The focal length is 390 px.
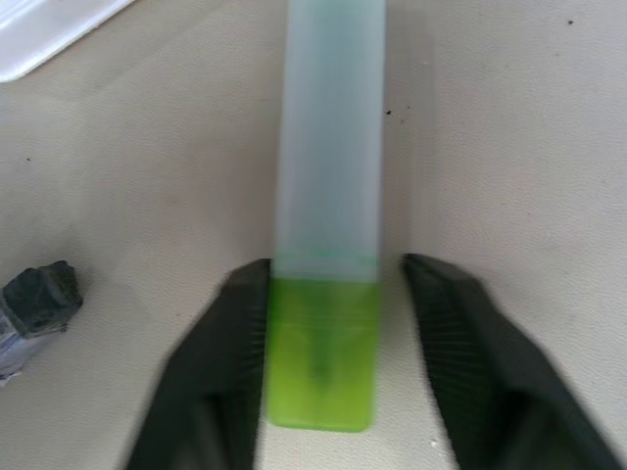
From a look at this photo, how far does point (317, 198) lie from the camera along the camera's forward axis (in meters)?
0.088

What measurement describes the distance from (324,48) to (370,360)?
0.071m

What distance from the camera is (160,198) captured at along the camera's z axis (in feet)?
0.347

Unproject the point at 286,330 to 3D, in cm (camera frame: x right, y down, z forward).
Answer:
(-0.5, 2.1, 8.5)

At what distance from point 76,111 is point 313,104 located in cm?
7.1

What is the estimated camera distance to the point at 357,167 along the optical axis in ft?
0.289

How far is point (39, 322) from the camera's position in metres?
0.096

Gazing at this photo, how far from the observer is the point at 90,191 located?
0.353 feet

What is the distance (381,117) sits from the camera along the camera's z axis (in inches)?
3.63

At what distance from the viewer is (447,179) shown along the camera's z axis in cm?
10.1

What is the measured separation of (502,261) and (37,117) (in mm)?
135

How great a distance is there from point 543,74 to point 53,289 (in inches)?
5.56

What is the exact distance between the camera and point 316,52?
8.9 centimetres

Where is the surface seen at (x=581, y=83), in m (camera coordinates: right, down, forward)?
(0.073, -0.040, 0.102)

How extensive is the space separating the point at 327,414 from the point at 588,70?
0.363ft

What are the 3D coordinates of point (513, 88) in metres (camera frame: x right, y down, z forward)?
(0.055, -0.039, 0.102)

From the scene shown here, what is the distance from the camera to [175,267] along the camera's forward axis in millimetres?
103

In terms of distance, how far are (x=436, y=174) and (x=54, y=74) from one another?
11.2 cm
